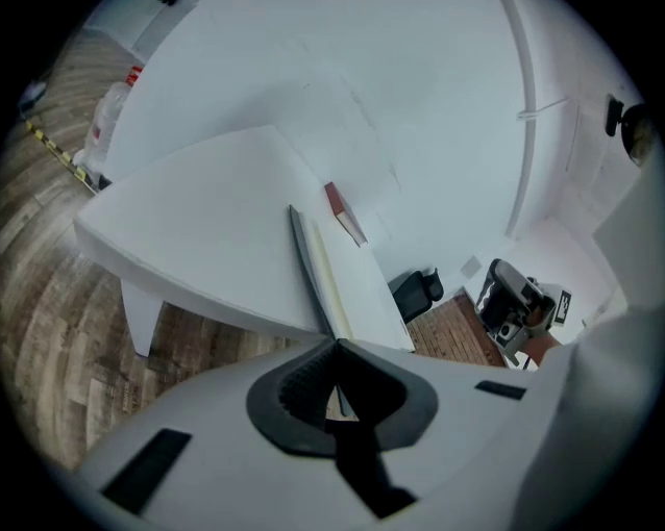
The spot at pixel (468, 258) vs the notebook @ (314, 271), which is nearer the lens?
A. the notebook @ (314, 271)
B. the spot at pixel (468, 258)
A.
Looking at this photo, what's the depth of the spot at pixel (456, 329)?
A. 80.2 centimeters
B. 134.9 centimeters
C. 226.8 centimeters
B.
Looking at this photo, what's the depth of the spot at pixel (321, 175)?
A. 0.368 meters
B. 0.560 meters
B.
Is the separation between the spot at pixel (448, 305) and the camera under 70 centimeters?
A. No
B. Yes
A.
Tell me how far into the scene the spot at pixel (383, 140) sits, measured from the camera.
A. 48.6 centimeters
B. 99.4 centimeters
A.
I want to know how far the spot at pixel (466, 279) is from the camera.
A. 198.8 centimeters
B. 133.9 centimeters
B.
